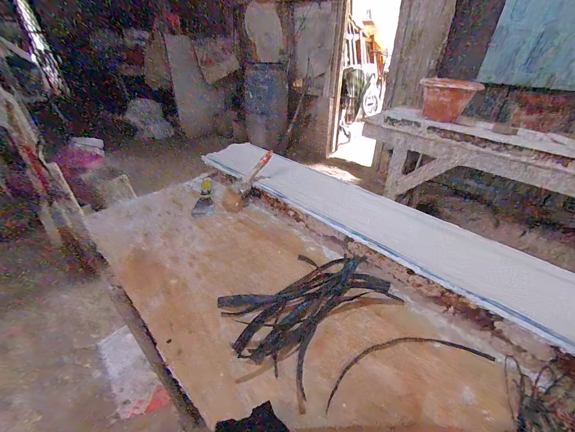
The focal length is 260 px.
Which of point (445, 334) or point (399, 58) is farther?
point (399, 58)

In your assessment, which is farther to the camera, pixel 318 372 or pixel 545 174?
pixel 545 174

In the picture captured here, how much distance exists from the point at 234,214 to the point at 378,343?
452mm

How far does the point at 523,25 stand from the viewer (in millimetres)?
1564

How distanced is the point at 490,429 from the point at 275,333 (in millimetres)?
300

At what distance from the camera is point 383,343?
16.29 inches

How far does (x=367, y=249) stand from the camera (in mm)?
550

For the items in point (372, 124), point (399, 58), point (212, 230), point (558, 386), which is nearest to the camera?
point (558, 386)

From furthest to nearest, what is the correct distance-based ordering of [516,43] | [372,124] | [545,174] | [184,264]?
[516,43], [372,124], [545,174], [184,264]

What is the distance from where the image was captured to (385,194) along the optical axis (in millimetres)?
1503

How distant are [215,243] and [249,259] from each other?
0.329 feet

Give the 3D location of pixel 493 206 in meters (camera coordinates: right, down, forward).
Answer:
(0.962, -0.046, 1.199)

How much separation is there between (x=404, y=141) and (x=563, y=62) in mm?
1193

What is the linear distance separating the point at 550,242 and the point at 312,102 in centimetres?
224.5

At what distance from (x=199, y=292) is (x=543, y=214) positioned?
1.393 meters

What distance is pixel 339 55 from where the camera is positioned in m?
2.353

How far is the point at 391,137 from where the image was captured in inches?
55.47

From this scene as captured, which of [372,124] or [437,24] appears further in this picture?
[437,24]

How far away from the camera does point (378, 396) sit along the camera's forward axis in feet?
1.157

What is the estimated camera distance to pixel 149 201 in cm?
73.6

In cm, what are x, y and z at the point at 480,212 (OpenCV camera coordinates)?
(93.3, -1.5, 124.1)

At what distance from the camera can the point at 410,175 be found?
4.494 feet

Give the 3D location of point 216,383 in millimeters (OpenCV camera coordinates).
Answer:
(-100, 236, 361)
